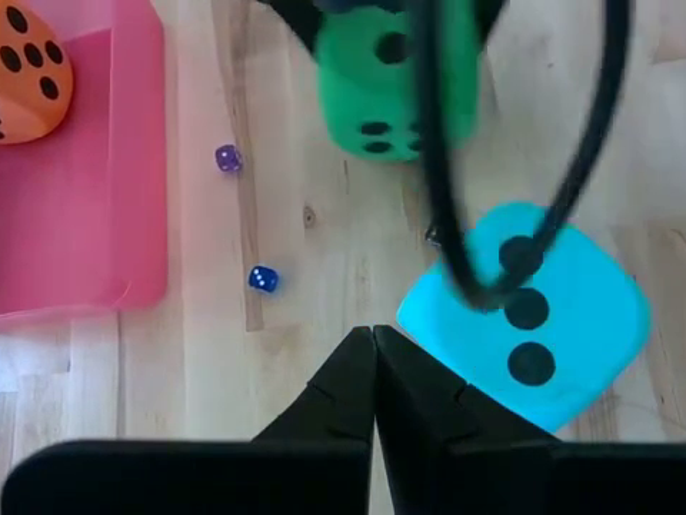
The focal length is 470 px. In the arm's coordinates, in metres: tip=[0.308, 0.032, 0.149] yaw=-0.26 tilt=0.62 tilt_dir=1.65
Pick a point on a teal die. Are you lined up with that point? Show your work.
Teal die: at (528, 309)
Where the gripper would land if it went straight down: (418, 360)
Offset right in the picture ≈ 0.048 m
Offset up in the picture ≈ 0.017 m
Picture right, in the arm's axes = (cos(yaw), sin(yaw)) = (cos(-0.26), sin(-0.26)) = (0.966, -0.257)
Picture up, in the arm's axes = (-sin(yaw), cos(yaw)) = (0.257, 0.966)
Move = offset right × picture right + offset up × picture up = 0.048 × (0.966, -0.257) + 0.017 × (0.257, 0.966) = (0.051, 0.004) m
Goal = tip + move = (0.308, 0.032) + (0.051, 0.004) = (0.359, 0.036) m
Length of the move = √(0.051² + 0.004²) = 0.051 m
Lined up (within 0.02 m)? 0.051 ≥ 0.02, so no
